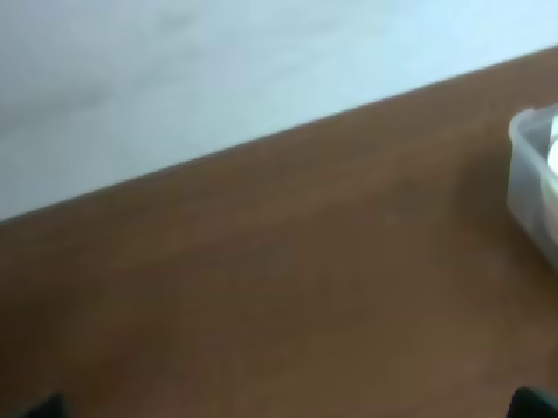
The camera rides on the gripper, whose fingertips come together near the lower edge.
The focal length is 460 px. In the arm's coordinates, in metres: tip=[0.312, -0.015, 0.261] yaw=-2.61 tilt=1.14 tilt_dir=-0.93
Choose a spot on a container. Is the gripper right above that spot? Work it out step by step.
Container: at (532, 182)
Where the gripper would land: below the image
Error right in the image: about 0.150 m
Error up in the image: about 0.240 m
Image right, in the arm's axes = (cos(yaw), sin(yaw)) = (cos(-2.61), sin(-2.61)) = (-0.862, -0.507)
Image up, in the arm's axes = (-sin(yaw), cos(yaw)) = (0.507, -0.862)
Move = error right * image right + error up * image up = 0.150 * (-0.862, -0.507) + 0.240 * (0.507, -0.862) = (-0.008, -0.283) m
Target = tip + move = (0.312, -0.015) + (-0.008, -0.283) = (0.304, -0.298) m
Distance to move = sqrt((-0.008)^2 + (-0.283)^2) = 0.283 m
Lined up (within 0.02 m)? 0.283 >= 0.02, so no
